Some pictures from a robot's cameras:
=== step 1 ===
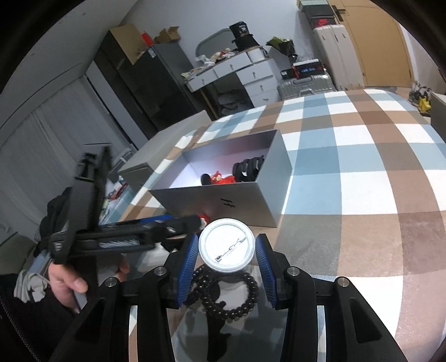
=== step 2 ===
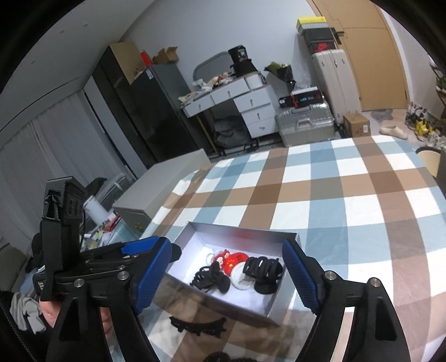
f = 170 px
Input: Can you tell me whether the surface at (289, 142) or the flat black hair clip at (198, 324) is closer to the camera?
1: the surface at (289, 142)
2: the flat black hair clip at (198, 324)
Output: 2
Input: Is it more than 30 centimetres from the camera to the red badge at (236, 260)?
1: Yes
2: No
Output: 2
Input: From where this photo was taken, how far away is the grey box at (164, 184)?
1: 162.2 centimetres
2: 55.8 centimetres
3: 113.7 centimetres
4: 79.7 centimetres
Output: 2
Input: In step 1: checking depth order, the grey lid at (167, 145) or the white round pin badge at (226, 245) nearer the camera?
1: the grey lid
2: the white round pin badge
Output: 2
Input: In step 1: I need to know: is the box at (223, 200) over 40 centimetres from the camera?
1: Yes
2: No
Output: 2
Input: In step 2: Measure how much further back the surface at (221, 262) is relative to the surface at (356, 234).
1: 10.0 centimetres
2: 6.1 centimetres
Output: 2
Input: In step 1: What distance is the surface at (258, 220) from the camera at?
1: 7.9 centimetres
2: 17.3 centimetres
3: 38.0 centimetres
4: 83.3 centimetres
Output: 2
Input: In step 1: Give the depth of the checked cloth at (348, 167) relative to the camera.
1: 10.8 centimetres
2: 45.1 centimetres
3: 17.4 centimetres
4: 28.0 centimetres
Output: 3
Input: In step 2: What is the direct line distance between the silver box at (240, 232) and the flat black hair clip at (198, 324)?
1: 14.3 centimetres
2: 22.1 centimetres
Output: 1
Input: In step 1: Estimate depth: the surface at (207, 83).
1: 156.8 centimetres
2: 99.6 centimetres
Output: 1
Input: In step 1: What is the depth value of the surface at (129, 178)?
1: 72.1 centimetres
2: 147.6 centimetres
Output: 1
